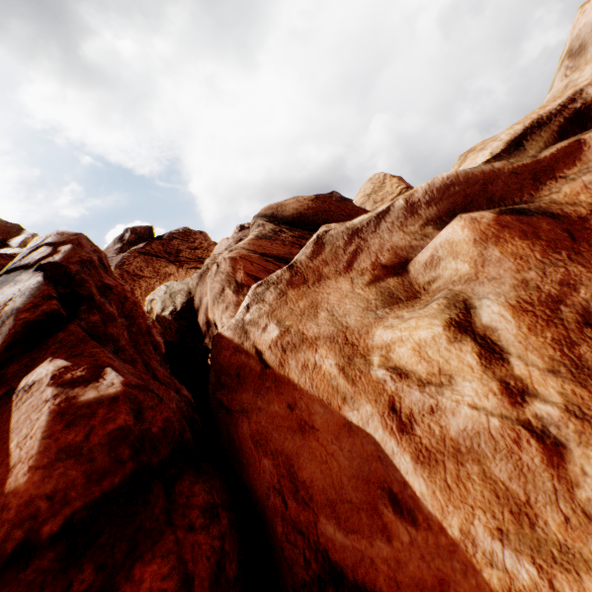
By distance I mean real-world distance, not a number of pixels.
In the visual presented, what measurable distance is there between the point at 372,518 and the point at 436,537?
0.73 m

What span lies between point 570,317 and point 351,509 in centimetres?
353

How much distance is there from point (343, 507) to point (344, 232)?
470 centimetres

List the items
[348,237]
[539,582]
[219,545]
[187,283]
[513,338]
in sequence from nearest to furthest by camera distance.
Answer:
1. [539,582]
2. [219,545]
3. [513,338]
4. [348,237]
5. [187,283]

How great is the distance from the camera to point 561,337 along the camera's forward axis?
3.75m

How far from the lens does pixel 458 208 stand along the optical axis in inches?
208

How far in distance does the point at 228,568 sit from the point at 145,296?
3248 centimetres

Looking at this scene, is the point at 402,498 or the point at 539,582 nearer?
the point at 539,582

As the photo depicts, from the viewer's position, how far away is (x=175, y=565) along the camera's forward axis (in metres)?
3.07

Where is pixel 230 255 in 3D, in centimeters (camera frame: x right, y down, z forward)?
(-215, -134, 1034)

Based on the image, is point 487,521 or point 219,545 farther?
point 219,545

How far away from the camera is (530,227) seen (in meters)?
4.41

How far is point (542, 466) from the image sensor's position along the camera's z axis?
3.29 m

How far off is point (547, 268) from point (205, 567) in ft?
17.3

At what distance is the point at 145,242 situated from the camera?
37474mm

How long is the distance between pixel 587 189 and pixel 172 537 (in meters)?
6.68

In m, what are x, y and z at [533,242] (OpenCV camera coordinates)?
(3.21, -0.73, 4.32)

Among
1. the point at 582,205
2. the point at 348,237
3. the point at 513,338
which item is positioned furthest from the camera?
the point at 348,237

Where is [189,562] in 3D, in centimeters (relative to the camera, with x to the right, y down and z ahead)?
(-106, 265, 314)

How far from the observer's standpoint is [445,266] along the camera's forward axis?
4.99 meters

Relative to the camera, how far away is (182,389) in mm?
7430

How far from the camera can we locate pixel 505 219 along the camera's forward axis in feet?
15.0

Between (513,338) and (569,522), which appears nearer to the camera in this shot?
(569,522)
